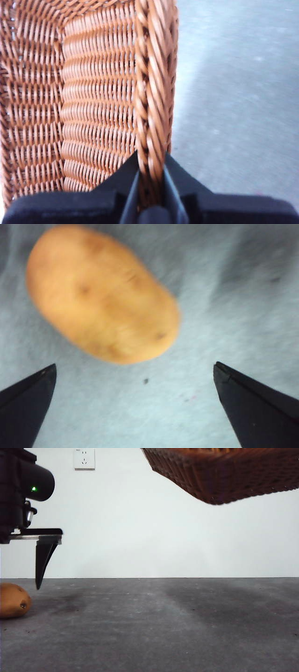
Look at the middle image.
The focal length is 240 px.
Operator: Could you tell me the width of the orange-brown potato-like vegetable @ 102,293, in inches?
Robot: Approximately 2.4 in.
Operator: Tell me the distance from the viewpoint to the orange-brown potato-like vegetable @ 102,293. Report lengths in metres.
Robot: It's 0.122 m away.
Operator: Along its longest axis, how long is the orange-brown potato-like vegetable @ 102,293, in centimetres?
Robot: Roughly 9.4 cm.
